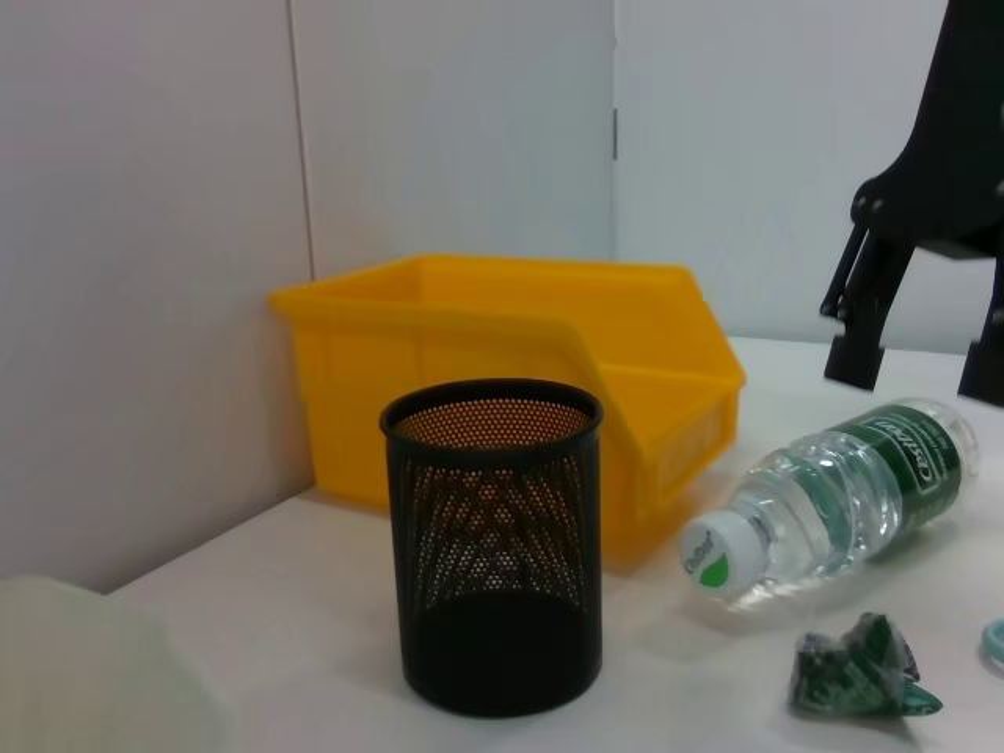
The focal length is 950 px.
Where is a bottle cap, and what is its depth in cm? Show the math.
Pixel: (723, 552)
Endpoints: (698, 517), (746, 589)
Size in pixels = sqrt((746 - 698)^2 + (589 - 517)^2) = 87 px
True size ≈ 3.4 cm
Depth = focal length * true size / size in pixels = 950 * 3.4 / 87 = 37.1 cm
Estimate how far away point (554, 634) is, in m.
0.344
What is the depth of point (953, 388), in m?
0.675
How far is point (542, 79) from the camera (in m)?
0.750
